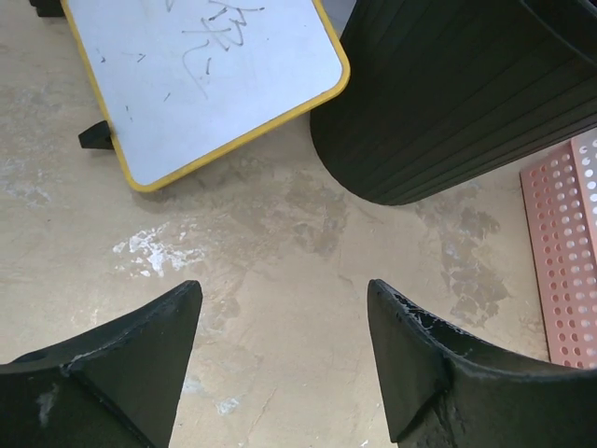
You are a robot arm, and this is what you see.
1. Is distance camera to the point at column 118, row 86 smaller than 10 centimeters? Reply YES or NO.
NO.
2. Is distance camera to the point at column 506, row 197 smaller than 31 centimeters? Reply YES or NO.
NO.
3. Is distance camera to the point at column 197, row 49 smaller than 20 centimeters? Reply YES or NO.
NO.
